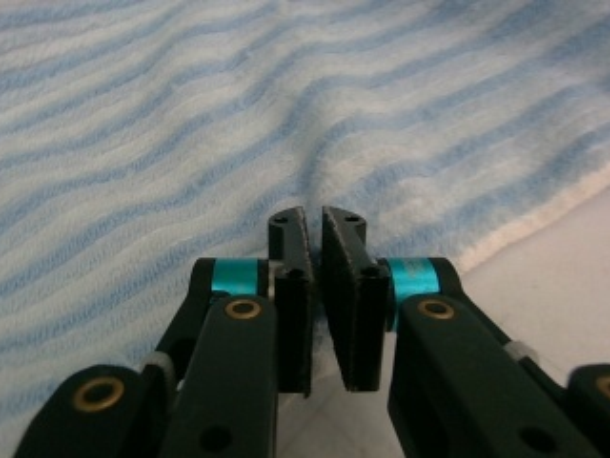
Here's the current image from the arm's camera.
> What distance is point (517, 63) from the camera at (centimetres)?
Depth: 15.8 centimetres.
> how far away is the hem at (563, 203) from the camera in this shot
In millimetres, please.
129 millimetres from the camera.
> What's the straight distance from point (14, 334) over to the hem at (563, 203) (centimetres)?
Roughly 15.0 centimetres.
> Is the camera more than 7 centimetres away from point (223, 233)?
Yes.
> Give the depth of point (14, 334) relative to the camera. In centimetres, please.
8.5 centimetres.
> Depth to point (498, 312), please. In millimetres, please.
Point (498, 312) sits about 111 millimetres away.
